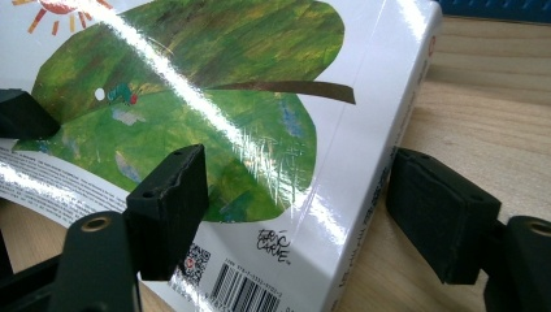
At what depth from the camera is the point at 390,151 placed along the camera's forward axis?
0.086 meters

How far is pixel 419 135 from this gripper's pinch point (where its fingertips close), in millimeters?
52

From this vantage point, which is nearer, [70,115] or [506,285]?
[506,285]

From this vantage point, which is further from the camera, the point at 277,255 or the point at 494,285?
the point at 277,255

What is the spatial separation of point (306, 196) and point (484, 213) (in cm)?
4.4

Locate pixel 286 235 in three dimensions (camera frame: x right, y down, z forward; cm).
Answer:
(0.4, 2.4, 8.5)

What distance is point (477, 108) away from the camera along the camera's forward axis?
110 millimetres

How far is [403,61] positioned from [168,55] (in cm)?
8.6

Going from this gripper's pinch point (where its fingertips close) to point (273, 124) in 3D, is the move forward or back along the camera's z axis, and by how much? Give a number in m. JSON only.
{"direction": "back", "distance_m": 0.017}

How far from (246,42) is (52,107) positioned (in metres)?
0.102

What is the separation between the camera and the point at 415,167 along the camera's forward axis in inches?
3.14

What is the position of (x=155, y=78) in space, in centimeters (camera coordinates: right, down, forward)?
(-4.7, -3.1, 11.2)

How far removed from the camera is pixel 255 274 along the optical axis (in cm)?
8.6

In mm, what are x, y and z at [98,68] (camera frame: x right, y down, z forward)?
(-76, -38, 121)

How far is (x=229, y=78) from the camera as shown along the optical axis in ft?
0.337

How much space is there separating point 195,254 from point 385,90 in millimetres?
80

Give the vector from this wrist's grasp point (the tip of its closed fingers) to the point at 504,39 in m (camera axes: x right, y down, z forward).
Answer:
(0.089, -0.058, 0.006)

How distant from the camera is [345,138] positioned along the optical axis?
0.087 m

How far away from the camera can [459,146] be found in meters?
0.106

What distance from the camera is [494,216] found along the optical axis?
6.2 centimetres

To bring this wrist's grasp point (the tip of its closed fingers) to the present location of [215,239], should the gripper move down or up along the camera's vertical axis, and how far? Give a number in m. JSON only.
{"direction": "down", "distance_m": 0.019}

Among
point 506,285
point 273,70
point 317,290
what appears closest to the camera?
point 506,285

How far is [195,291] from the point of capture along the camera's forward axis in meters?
0.090

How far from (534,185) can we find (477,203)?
49 mm

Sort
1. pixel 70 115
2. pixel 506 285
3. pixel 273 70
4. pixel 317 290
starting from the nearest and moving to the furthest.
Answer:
1. pixel 506 285
2. pixel 317 290
3. pixel 273 70
4. pixel 70 115

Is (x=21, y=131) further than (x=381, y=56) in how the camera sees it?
Yes

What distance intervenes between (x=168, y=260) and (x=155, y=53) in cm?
8.5
